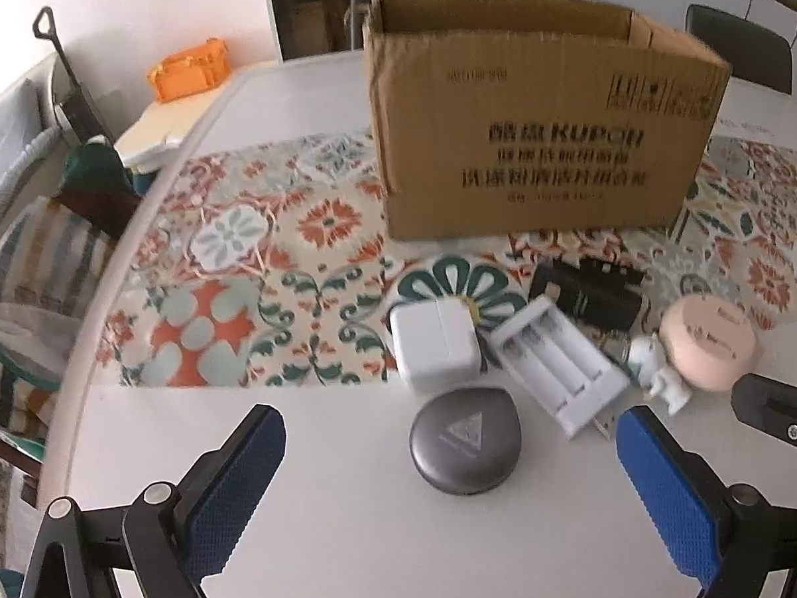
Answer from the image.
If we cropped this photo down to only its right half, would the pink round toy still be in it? Yes
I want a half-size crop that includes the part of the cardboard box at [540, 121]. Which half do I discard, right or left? Left
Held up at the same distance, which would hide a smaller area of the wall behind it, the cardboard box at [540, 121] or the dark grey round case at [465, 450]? The dark grey round case
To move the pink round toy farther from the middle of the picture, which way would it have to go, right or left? Right
